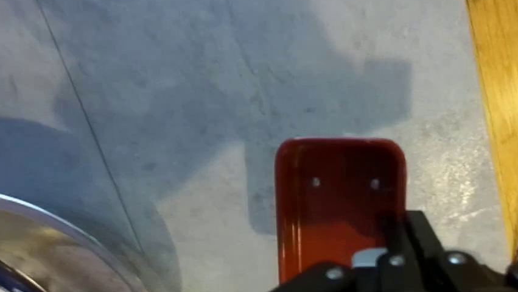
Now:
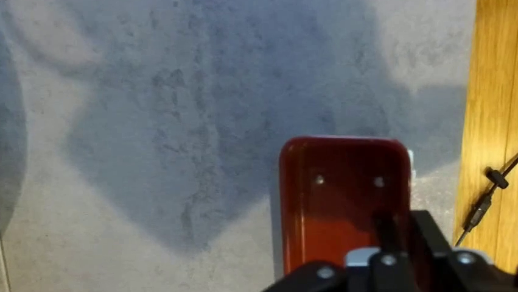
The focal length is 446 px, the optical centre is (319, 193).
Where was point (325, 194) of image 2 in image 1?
moved
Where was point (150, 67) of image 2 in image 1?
[247, 192]
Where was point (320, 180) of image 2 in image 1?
moved
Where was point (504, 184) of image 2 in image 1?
out of view
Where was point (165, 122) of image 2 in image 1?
[267, 227]
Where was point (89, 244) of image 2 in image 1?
out of view
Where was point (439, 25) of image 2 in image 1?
[454, 103]
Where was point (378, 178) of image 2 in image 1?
moved
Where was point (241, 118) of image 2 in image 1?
hidden
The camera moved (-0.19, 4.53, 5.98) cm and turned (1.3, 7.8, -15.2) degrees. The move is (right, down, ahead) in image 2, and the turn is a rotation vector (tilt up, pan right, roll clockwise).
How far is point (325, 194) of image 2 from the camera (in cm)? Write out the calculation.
In image 1: it moved, so can't triangulate
Depth: about 20.2 cm
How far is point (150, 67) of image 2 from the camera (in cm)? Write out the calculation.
In image 1: (247, 192)
Lens distortion: small
Without the rotation = (247, 192) rotated by (-1.3, -7.8, 15.2) degrees = (185, 175)
Parallax in y = 175 - 67 = 108 px
Pixels from centre = 175 - 193 = -18 px
Depth = (focal length * move down - pixels from centre * move ahead) / parallax = (446 * 4.53 - (-18) * 5.98) / 108 = (2020.38 - (-107.64)) / 108 = 2128.02 / 108 = 19.7 cm
